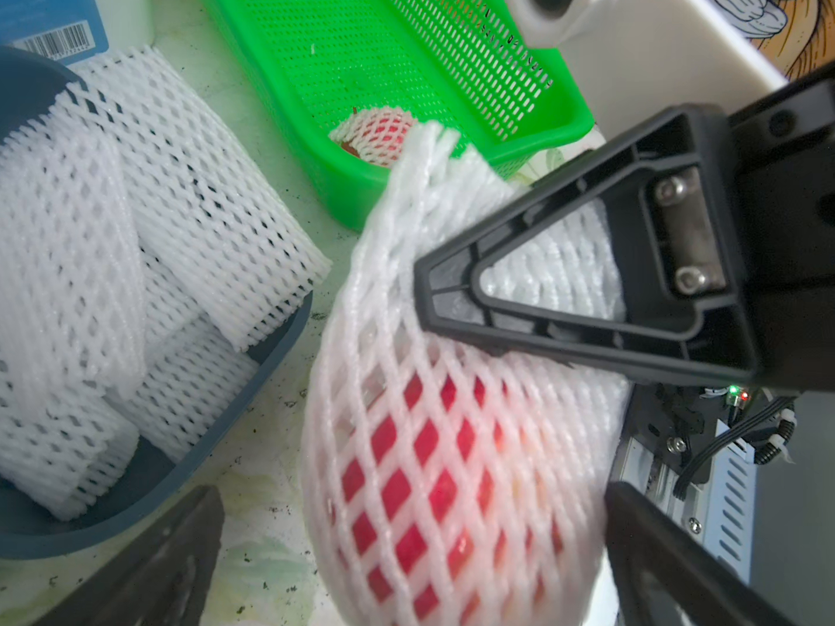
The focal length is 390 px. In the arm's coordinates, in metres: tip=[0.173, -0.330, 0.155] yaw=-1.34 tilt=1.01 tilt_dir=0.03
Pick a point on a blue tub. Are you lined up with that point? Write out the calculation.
Blue tub: pixel (184, 469)
Where the gripper would land if it went straight down: (417, 508)
Gap right in the picture: about -0.071 m
Gap up in the picture: about 0.015 m
Picture right, in the arm's axes = (cos(yaw), sin(yaw)) = (cos(-1.34), sin(-1.34)) = (0.229, -0.973)
Picture up, in the arm's axes = (-sin(yaw), cos(yaw)) = (0.973, 0.229)
Move = gap right * picture right + gap up * picture up = -0.071 * (0.229, -0.973) + 0.015 * (0.973, 0.229) = (-0.002, 0.073) m
Goal = tip + move = (0.173, -0.330) + (-0.002, 0.073) = (0.171, -0.257) m
Length of the move = sqrt((-0.002)^2 + 0.073^2) = 0.073 m
Lined up (within 0.02 m)? 0.073 >= 0.02, so no
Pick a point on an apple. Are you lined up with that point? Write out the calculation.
Apple: pixel (431, 529)
Where the gripper would land if it went straight down: (417, 508)
Gap right in the picture: about -0.007 m (measured parallel to the ground, though from here the point appears right of the landing spot)
Gap up in the picture: about -0.003 m
Picture right, in the arm's axes = (cos(yaw), sin(yaw)) = (cos(-1.34), sin(-1.34)) = (0.229, -0.973)
Picture up, in the arm's axes = (-sin(yaw), cos(yaw)) = (0.973, 0.229)
Move = gap right * picture right + gap up * picture up = -0.007 * (0.229, -0.973) + (-0.003) * (0.973, 0.229) = (-0.005, 0.006) m
Goal = tip + move = (0.173, -0.330) + (-0.005, 0.006) = (0.168, -0.324) m
Length of the move = sqrt((-0.005)^2 + 0.006^2) = 0.008 m
Lined up (within 0.02 m)? 0.008 < 0.02, so yes
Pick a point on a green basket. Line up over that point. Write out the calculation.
Green basket: pixel (306, 146)
Where the gripper would land if it went straight down: (417, 508)
Gap right in the picture: about -0.044 m
Gap up in the picture: about 0.166 m
Picture right, in the arm's axes = (cos(yaw), sin(yaw)) = (cos(-1.34), sin(-1.34)) = (0.229, -0.973)
Picture up, in the arm's axes = (-sin(yaw), cos(yaw)) = (0.973, 0.229)
Move = gap right * picture right + gap up * picture up = -0.044 * (0.229, -0.973) + 0.166 * (0.973, 0.229) = (0.151, 0.081) m
Goal = tip + move = (0.173, -0.330) + (0.151, 0.081) = (0.324, -0.249) m
Length of the move = sqrt(0.151^2 + 0.081^2) = 0.171 m
Lined up to begin with (within 0.02 m)? 0.171 >= 0.02, so no
